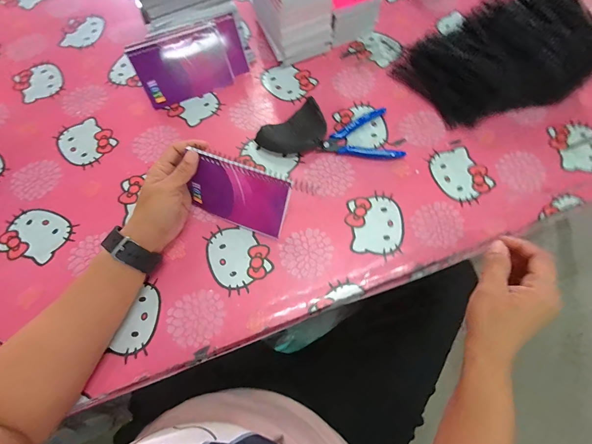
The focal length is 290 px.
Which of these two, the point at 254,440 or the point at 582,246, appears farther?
the point at 582,246

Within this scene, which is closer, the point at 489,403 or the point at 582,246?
the point at 489,403

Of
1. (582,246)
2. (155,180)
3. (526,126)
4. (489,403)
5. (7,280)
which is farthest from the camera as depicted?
(582,246)

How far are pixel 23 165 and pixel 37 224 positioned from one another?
0.331 ft

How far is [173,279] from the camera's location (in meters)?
0.356

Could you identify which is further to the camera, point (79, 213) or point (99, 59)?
point (99, 59)

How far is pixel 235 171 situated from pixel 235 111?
0.525 feet

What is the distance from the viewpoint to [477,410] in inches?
10.18

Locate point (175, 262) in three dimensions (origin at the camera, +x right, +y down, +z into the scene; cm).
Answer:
(-15.2, 5.1, 36.3)

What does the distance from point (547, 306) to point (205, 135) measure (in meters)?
0.441

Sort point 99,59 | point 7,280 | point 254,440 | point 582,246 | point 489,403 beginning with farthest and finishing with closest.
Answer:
point 582,246
point 99,59
point 7,280
point 254,440
point 489,403

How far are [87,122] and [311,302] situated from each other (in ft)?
1.409

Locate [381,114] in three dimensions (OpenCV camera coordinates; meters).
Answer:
(0.127, -0.160, 0.434)

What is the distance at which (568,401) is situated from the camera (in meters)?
1.063

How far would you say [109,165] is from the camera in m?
0.413

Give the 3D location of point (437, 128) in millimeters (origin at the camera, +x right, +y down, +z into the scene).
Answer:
(207, -137, 424)

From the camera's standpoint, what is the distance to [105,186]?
39.7 centimetres

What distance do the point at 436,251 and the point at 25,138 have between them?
601 mm

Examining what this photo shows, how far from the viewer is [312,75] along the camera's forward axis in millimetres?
470

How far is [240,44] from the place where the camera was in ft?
1.491

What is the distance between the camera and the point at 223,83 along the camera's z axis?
0.466 m

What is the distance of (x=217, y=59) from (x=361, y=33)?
24.3cm

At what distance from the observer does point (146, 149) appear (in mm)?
424
